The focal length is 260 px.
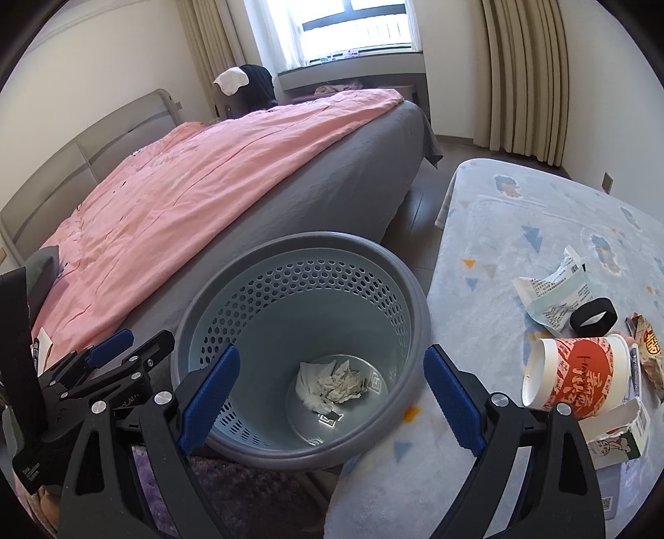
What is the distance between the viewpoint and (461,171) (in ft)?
1.336

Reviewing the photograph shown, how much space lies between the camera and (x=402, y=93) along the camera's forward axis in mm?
1583

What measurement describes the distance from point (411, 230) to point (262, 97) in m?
1.511

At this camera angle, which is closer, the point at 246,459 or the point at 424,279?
the point at 246,459

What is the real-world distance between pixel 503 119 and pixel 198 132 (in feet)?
6.802

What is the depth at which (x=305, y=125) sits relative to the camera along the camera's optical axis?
538mm

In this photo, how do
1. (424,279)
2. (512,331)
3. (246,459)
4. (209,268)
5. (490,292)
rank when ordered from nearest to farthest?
(246,459) < (512,331) < (490,292) < (209,268) < (424,279)

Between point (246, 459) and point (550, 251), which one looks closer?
point (246, 459)

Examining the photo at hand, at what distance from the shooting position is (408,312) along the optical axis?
8.98 inches

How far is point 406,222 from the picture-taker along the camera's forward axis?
109.1 centimetres

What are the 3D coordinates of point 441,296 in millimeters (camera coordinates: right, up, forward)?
(106, -18, 234)

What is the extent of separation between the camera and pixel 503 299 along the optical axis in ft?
0.701

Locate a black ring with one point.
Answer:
[593,316]

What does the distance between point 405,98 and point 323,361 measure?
2071 mm

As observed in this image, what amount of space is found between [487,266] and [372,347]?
232 mm

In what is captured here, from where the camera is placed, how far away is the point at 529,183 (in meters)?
0.346

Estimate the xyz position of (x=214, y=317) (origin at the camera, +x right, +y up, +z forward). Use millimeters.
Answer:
(-150, -50, 297)

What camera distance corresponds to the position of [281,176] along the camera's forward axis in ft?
1.344
